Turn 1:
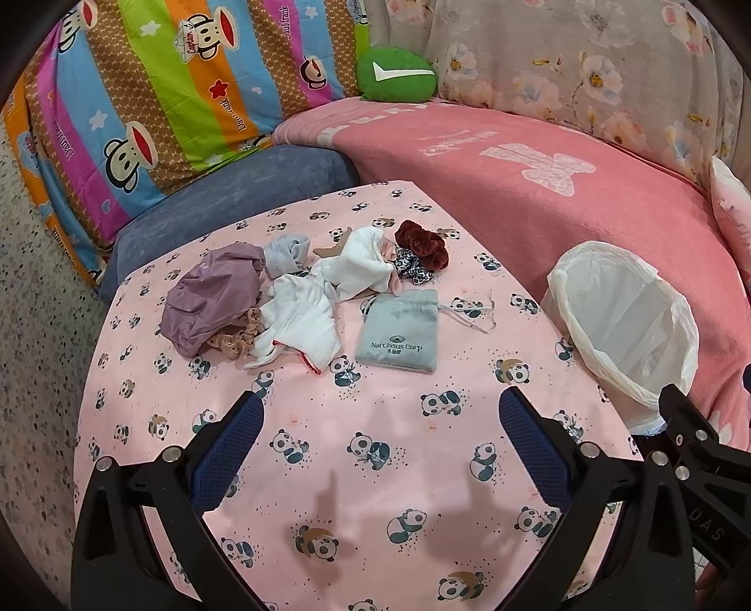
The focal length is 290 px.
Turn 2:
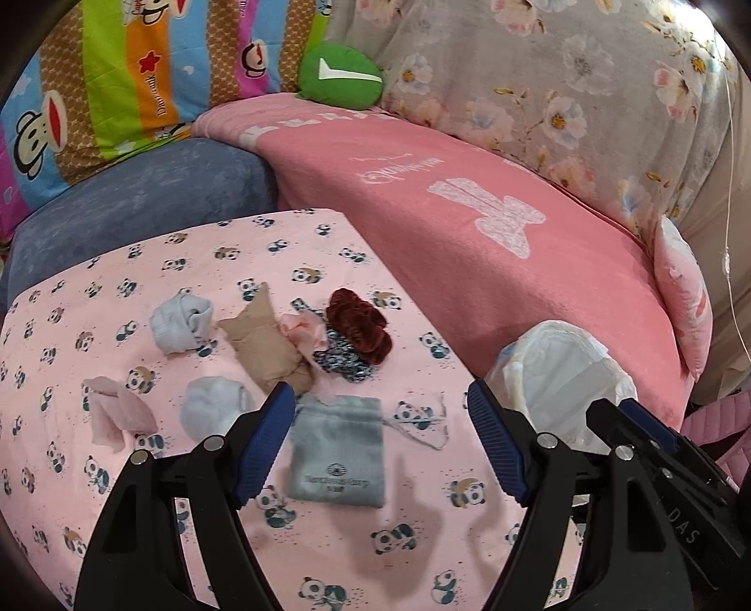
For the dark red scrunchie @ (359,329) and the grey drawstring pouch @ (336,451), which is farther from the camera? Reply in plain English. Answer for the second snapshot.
The dark red scrunchie is farther.
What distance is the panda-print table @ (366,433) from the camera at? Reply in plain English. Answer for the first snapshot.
About 0.226 m.
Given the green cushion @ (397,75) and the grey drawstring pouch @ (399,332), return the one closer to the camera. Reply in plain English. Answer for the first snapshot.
That would be the grey drawstring pouch.
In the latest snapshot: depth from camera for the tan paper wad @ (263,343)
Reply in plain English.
0.237 m from the camera.
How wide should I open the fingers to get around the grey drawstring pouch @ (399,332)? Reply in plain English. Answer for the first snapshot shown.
Around 0.075 m across.
